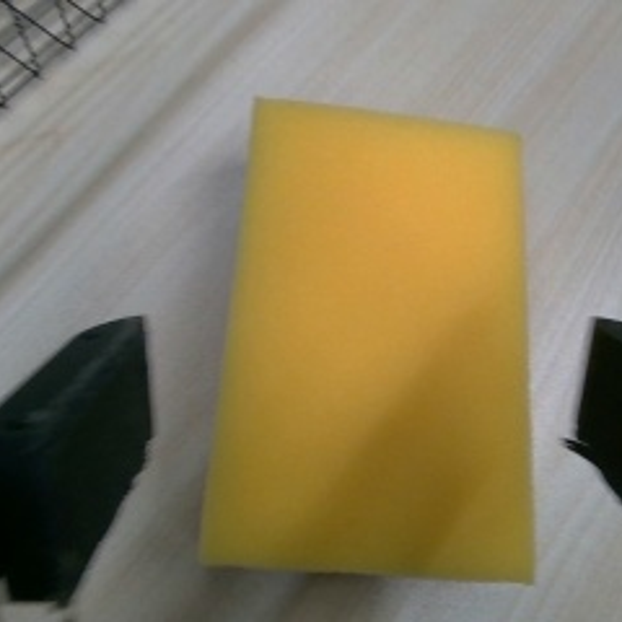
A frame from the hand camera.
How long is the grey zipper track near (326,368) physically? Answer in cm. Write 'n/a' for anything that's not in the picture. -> n/a
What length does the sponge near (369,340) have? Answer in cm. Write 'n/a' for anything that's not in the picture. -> ~10.3 centimeters
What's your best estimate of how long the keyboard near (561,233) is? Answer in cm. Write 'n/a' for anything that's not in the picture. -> n/a
